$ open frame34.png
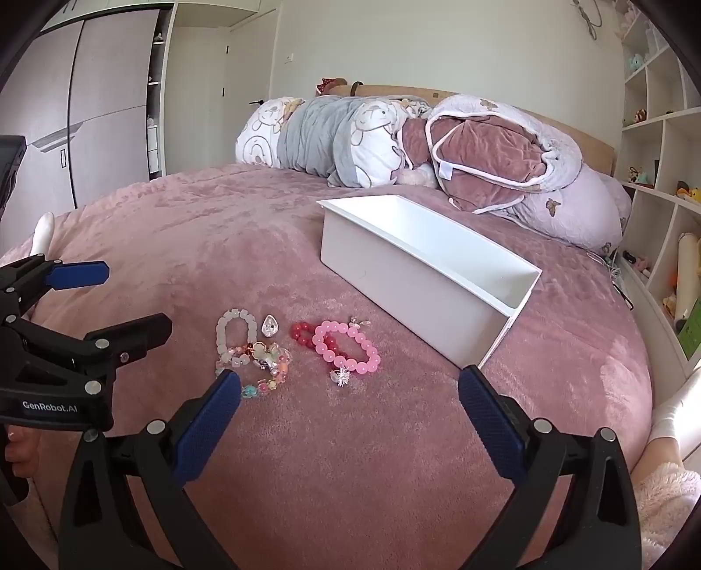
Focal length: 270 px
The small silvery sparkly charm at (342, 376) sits 24.8 centimetres from the camera.
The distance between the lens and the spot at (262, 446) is 17.7 centimetres.
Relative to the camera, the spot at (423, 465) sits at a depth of 17.7 centimetres.
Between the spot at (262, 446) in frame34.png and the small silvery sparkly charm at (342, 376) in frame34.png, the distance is 10.2 centimetres.
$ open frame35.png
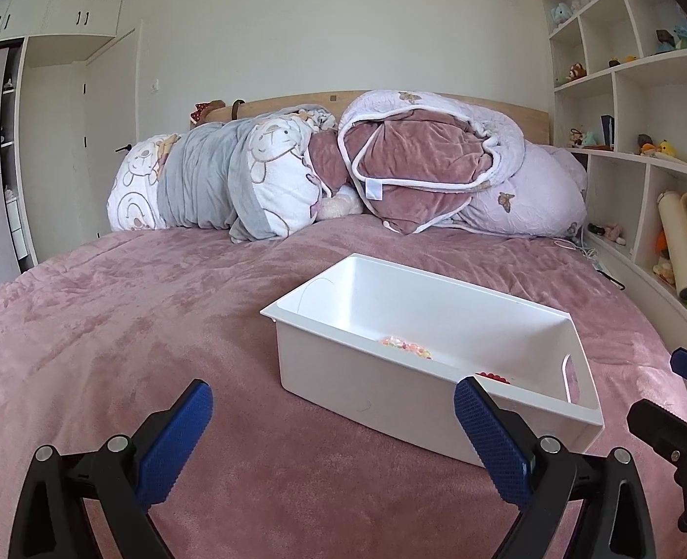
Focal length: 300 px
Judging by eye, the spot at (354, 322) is 41.0 centimetres from the camera.
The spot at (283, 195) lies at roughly 71.3 centimetres from the camera.
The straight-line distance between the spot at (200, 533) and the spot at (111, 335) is 32.6 centimetres.
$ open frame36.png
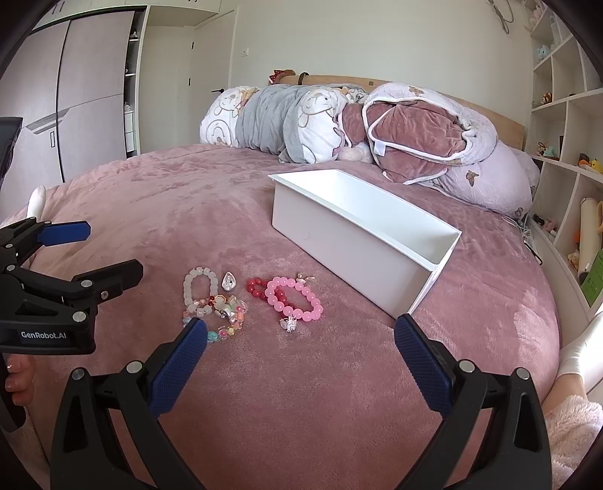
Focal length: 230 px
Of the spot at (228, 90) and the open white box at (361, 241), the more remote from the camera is the spot at (228, 90).
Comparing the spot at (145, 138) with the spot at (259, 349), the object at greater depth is the spot at (145, 138).
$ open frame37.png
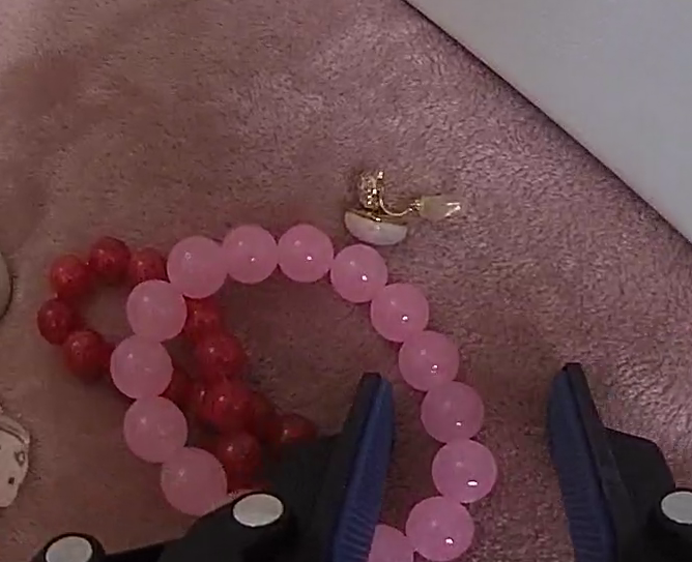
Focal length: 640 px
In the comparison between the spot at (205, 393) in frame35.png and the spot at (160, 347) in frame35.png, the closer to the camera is the spot at (205, 393) in frame35.png.
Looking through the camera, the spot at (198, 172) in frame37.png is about 14.4 centimetres away.
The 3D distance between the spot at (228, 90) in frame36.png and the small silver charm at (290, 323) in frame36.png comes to 152.4 centimetres.
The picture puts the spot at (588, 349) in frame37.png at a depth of 11.5 centimetres.
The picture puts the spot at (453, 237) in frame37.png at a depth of 13.2 centimetres.
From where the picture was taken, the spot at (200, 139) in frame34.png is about 223.1 centimetres away.
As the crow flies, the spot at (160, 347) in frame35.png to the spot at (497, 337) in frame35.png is 39.6 centimetres.
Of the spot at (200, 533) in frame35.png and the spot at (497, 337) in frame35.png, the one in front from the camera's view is the spot at (200, 533) in frame35.png.
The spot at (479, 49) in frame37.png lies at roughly 14.7 centimetres from the camera.
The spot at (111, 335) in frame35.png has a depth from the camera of 33.5 centimetres.
